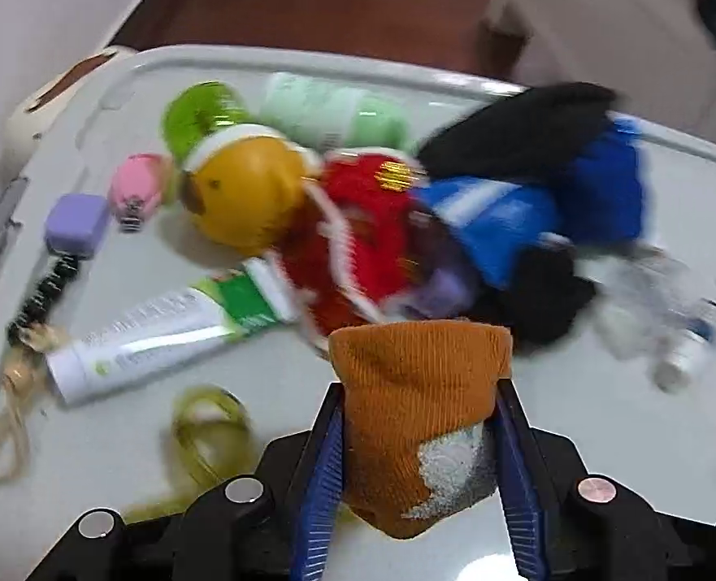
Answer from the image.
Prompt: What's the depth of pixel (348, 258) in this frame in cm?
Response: Close to 20.9 centimeters.

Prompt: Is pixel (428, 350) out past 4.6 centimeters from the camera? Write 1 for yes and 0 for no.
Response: 1

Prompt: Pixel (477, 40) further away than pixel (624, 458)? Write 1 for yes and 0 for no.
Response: 1

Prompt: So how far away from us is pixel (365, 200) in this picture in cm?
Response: Around 23.2 centimeters.

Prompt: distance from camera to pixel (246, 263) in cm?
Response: Its depth is about 23.6 centimeters.

